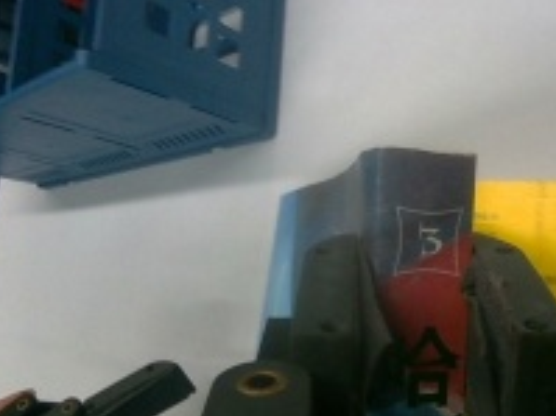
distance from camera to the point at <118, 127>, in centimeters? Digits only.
30.4

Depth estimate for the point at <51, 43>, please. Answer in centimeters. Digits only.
31.1

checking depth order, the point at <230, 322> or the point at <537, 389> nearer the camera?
point at <537, 389>

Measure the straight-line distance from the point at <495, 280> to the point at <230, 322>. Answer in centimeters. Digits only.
22.3

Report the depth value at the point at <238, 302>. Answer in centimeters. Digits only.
29.3

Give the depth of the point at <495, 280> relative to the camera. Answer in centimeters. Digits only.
8.4

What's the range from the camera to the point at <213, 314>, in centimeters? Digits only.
30.6

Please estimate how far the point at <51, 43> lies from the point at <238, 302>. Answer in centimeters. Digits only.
15.4

